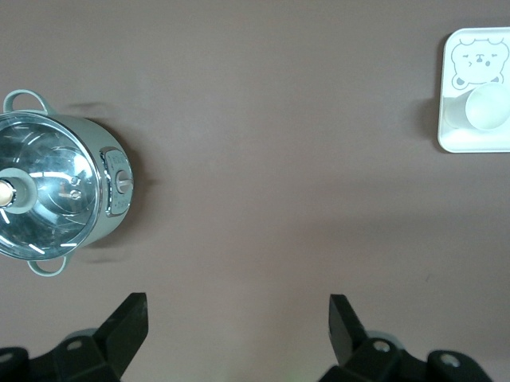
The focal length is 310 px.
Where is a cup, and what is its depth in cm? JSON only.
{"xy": [482, 109], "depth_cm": 49.8}
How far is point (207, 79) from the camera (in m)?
0.588
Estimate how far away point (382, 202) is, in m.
0.609
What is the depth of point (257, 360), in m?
0.669
